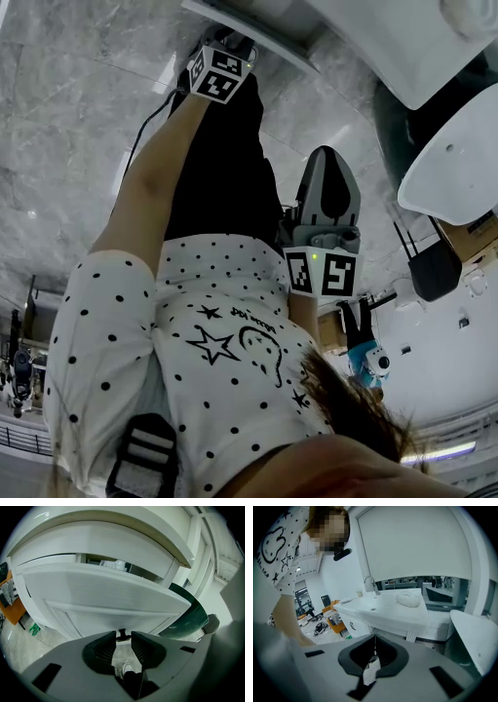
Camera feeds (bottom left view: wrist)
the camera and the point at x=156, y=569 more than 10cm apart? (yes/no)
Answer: Yes
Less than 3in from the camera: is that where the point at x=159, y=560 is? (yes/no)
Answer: No
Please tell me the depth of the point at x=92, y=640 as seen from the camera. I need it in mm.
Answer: 60mm
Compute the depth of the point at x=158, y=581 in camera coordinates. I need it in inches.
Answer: 8in
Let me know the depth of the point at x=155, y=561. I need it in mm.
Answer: 139mm
